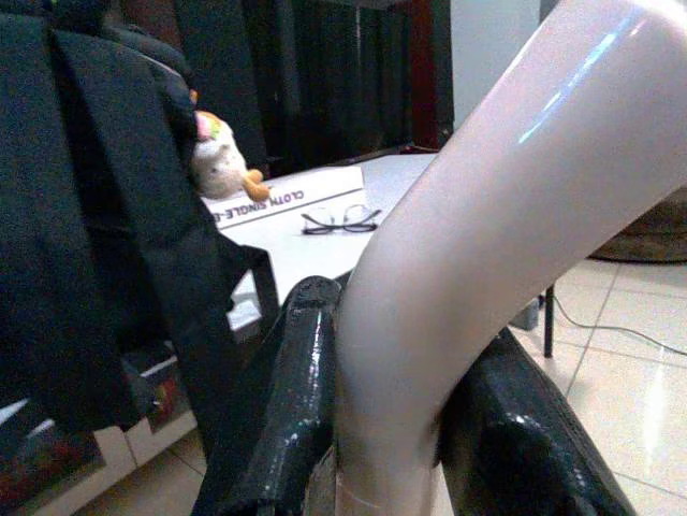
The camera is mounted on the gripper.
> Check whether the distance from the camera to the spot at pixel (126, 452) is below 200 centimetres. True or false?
True
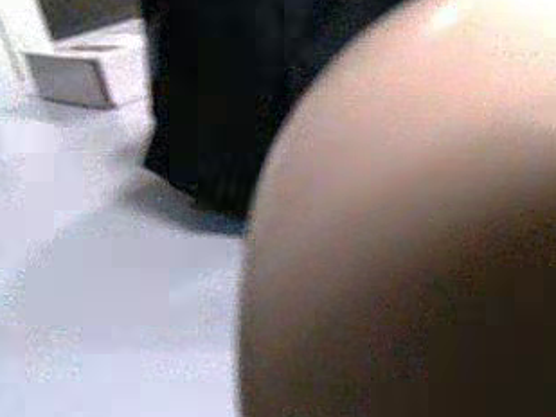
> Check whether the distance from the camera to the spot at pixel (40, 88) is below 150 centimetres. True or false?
True
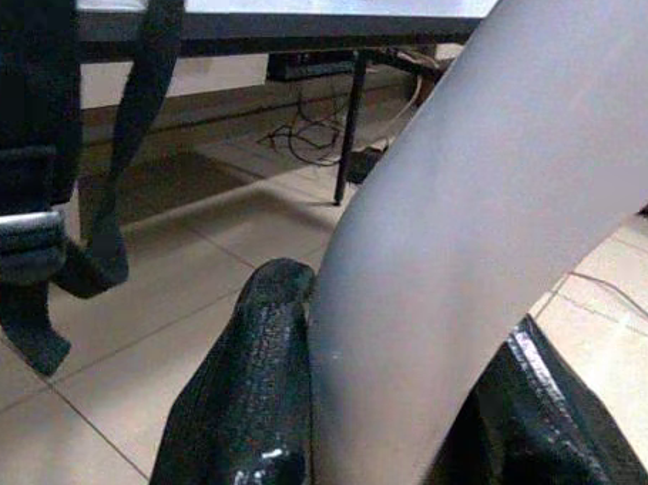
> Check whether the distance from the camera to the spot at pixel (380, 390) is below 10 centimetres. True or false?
True
